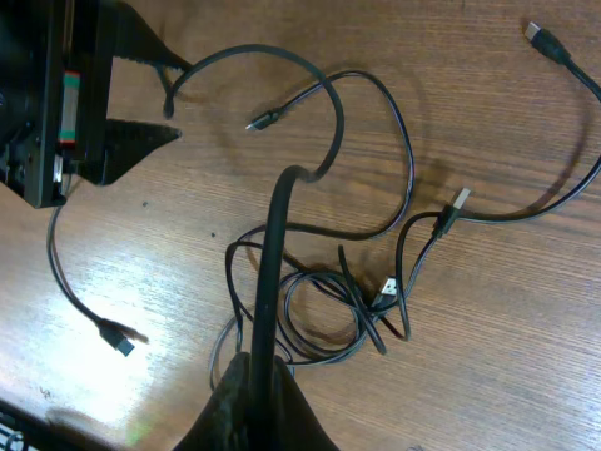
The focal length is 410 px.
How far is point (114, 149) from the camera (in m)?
0.20
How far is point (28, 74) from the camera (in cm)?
15.8
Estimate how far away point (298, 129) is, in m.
0.29
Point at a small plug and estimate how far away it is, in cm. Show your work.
Pixel: (545, 43)
Endpoints: (526, 28), (568, 59)
Size in pixels = √((568 − 526)² + (59 − 28)²) = 52 px
Actual size ≈ 2.9 cm
Depth = focal length × actual size / size in pixels = 410 × 2.9 / 52 = 22.9 cm
